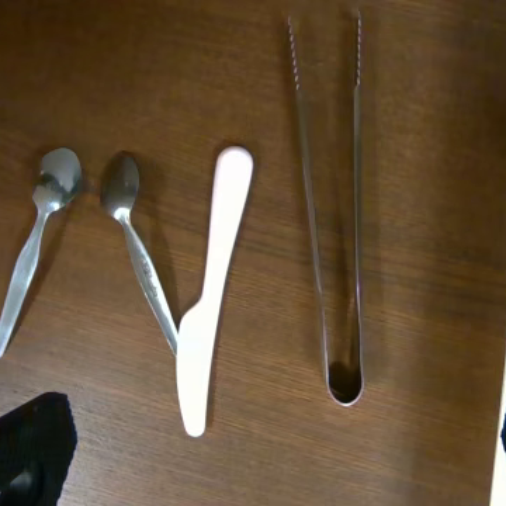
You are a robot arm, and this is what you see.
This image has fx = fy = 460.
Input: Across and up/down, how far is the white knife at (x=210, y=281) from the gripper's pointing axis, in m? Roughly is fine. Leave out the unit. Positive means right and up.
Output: (-0.05, -0.06)
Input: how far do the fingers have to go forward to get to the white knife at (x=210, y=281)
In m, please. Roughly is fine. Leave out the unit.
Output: 0.17
